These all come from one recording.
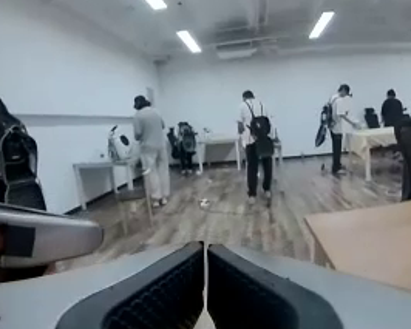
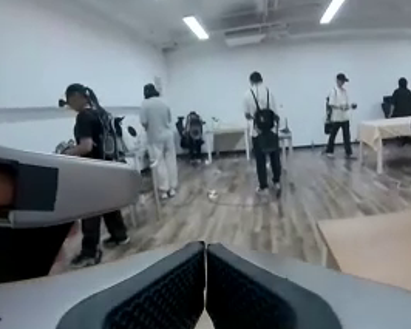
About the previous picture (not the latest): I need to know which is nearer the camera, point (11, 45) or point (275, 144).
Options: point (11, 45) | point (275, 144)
point (11, 45)
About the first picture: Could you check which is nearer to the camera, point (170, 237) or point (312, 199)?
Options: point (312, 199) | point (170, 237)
point (170, 237)
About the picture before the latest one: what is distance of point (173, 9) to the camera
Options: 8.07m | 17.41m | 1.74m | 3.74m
3.74m
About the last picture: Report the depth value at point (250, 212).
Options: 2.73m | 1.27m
2.73m
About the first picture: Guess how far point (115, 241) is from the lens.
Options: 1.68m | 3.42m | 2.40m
2.40m
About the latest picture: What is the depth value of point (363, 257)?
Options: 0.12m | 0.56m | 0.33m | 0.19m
0.56m
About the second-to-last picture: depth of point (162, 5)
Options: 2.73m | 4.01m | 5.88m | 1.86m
2.73m
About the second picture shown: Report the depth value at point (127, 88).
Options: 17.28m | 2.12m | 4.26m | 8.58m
4.26m
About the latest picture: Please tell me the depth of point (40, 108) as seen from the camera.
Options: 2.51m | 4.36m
2.51m
